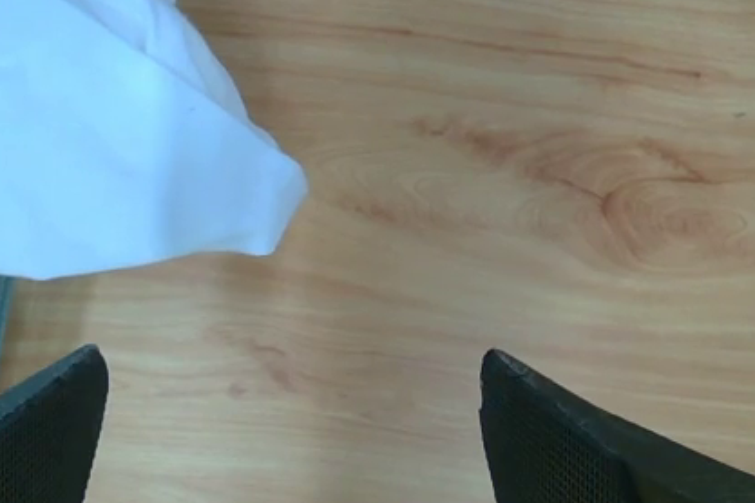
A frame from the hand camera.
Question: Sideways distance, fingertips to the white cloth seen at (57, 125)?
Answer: 0.066 m to the left

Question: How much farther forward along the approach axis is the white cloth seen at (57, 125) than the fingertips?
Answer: 0.078 m

